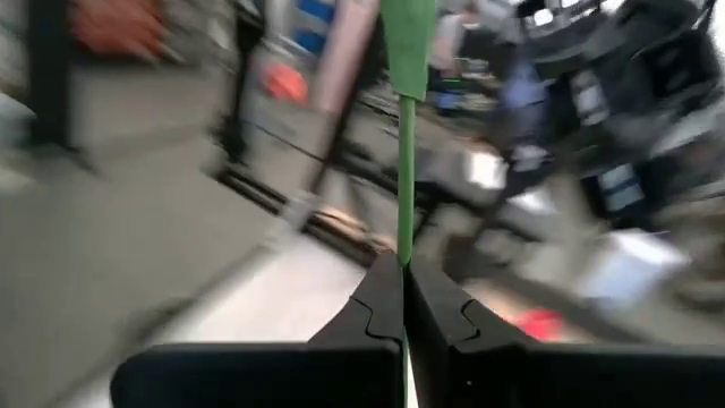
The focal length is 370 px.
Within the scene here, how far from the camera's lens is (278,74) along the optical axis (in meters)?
3.384

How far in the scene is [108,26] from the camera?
3214mm

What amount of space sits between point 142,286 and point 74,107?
1243mm

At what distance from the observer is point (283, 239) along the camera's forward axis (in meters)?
0.852

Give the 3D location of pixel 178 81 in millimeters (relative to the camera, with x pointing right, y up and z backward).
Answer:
(-1986, 1342, -3835)

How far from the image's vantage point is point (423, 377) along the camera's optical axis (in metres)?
0.078

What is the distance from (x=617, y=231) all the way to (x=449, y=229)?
0.963 meters

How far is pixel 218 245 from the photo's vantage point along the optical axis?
208.2cm

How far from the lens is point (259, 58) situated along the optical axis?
0.880 m

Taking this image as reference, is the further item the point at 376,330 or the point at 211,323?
the point at 211,323

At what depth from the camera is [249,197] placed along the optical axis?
3.099ft

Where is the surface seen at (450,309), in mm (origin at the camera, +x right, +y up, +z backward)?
(16, -19, -69)

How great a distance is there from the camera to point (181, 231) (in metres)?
2.046

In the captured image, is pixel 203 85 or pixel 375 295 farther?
pixel 203 85

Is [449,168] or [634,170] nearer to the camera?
[634,170]

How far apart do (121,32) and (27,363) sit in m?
3.216

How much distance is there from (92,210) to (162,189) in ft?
1.424
